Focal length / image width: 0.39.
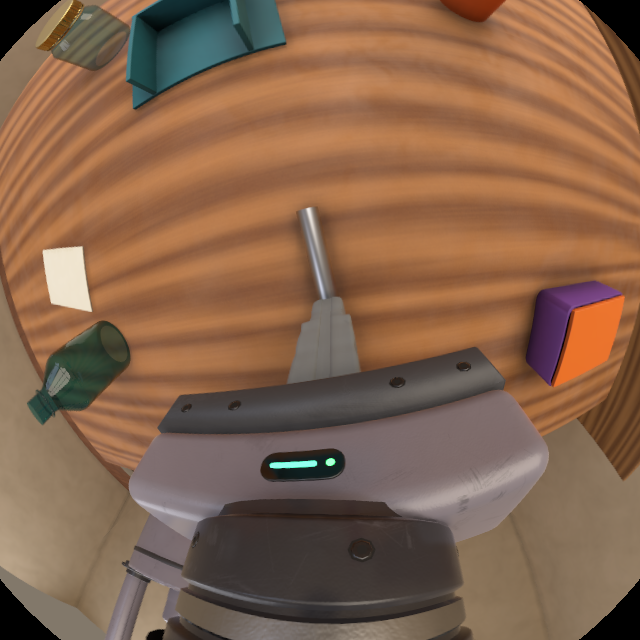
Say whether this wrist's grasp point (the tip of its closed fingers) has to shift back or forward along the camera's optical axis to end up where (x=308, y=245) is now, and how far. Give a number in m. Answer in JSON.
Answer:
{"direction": "back", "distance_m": 0.019}

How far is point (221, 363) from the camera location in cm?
22.8

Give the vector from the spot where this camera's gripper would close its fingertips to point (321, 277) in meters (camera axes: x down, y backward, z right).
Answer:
(-0.025, 0.011, -0.007)

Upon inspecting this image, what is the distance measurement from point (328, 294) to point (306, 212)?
61mm

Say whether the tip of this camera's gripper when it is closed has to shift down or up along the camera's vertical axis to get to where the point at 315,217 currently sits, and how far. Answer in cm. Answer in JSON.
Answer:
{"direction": "up", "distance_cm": 6.4}

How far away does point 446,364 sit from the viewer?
6.7cm

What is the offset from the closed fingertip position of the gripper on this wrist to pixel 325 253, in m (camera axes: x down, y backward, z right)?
(-0.041, 0.016, -0.004)

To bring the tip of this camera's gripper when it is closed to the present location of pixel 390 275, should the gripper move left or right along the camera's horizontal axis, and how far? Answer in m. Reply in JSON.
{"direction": "right", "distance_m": 0.047}

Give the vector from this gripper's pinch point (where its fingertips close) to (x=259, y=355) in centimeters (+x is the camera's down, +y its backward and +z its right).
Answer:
(3.8, -3.6, -6.3)

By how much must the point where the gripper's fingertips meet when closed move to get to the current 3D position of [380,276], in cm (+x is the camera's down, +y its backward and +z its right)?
(-2.9, -0.2, 3.9)

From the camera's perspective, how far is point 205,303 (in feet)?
0.67

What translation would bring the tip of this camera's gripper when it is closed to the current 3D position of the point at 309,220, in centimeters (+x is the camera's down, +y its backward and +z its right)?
(-6.2, 2.7, -1.5)

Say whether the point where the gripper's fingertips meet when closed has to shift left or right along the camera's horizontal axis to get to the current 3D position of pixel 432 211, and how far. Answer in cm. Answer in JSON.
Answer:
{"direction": "right", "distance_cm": 7.8}

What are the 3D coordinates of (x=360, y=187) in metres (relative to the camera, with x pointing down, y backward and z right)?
(-0.096, -0.161, 0.029)

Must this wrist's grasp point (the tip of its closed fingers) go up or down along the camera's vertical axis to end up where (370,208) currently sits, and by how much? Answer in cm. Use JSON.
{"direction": "up", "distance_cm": 7.7}

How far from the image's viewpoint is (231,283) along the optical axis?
0.639ft

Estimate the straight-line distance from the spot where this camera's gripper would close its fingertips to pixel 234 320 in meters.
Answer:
0.09

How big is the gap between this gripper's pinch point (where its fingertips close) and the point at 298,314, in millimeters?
31
